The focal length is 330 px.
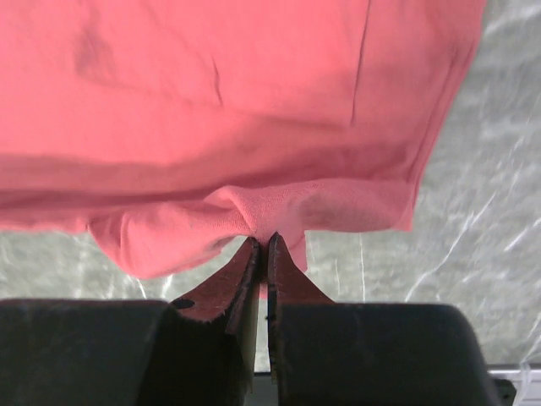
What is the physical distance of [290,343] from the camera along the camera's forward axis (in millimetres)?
31

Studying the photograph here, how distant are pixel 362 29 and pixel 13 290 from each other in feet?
1.258

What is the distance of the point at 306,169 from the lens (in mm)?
258

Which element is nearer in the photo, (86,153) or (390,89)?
(390,89)

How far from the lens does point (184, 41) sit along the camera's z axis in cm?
22.3

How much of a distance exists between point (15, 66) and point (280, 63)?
18.7 centimetres

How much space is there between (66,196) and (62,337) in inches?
11.30

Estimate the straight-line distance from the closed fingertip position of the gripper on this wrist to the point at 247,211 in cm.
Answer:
1.7

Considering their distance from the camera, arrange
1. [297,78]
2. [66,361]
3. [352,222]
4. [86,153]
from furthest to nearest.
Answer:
[86,153], [297,78], [352,222], [66,361]

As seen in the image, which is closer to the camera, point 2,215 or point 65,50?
point 65,50

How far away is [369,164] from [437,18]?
0.345 feet

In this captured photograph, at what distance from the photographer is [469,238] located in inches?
11.01

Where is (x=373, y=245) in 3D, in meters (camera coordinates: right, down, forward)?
(0.082, 0.038, 0.285)

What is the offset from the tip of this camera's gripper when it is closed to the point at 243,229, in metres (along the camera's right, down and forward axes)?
(-0.011, -0.005, 0.009)

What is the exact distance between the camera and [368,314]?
0.108 feet

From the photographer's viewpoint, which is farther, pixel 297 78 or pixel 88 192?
pixel 88 192

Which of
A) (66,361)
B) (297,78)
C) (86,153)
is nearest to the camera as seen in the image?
(66,361)

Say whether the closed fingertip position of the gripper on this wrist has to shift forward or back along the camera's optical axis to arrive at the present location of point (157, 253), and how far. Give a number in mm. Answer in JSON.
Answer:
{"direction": "forward", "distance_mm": 68}

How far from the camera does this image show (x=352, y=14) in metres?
0.214

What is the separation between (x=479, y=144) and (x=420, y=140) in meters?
0.045

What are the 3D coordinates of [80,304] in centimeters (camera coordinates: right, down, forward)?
(-2.0, 1.1, 3.4)

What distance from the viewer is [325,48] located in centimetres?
22.3

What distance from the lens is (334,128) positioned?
0.245 meters

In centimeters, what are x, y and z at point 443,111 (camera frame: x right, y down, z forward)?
(11.9, -6.5, 23.7)

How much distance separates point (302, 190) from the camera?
0.173m

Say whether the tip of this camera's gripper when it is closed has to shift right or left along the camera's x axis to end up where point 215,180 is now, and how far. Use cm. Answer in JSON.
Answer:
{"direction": "left", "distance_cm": 4.3}

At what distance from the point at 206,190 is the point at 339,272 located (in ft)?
0.449
